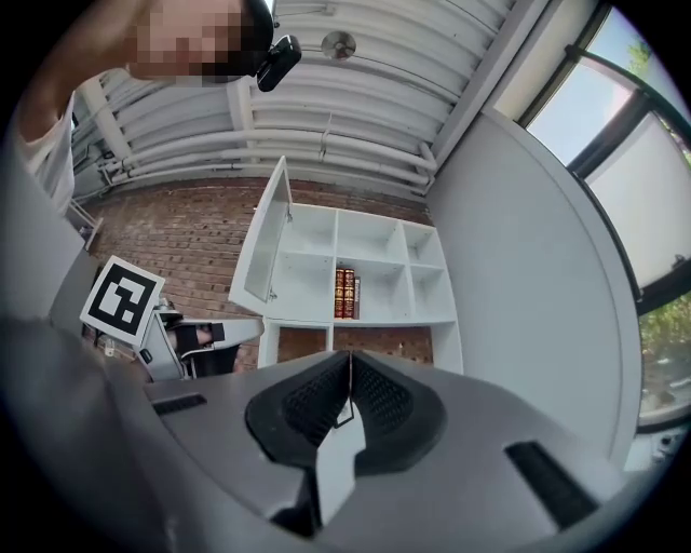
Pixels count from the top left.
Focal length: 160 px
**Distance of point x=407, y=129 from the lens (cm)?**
It's roughly 119.8 centimetres from the lens.

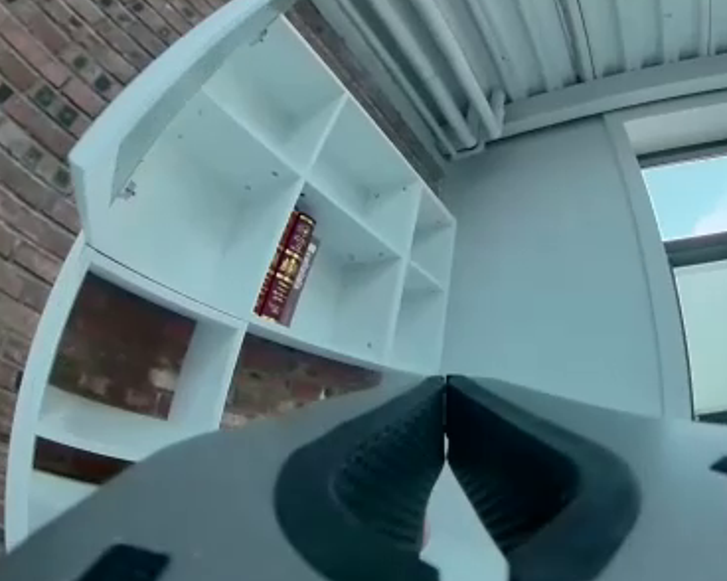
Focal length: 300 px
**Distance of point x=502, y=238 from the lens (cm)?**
It's roughly 129.9 centimetres from the lens.

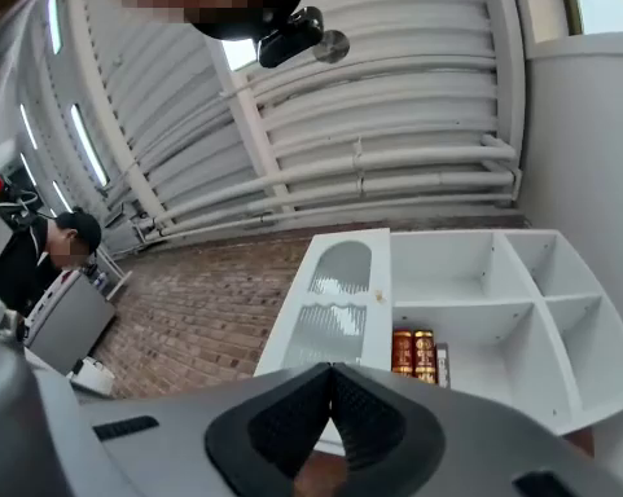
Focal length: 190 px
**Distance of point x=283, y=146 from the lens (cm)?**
It's roughly 161.6 centimetres from the lens.

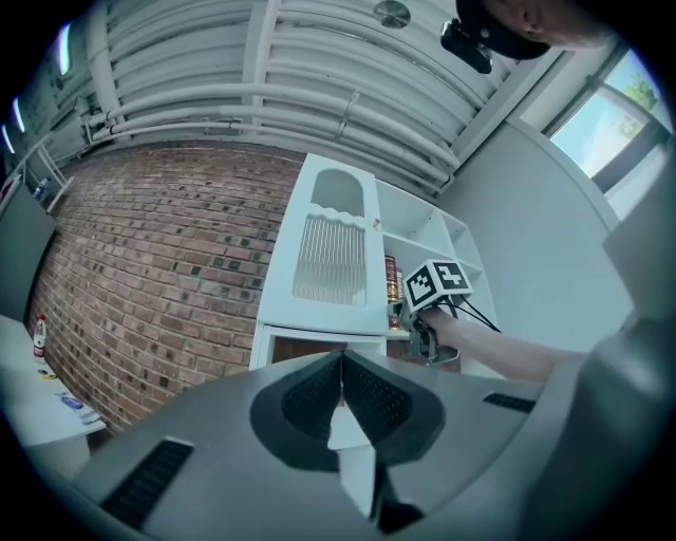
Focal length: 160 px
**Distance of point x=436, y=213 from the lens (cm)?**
It's roughly 73.6 centimetres from the lens.

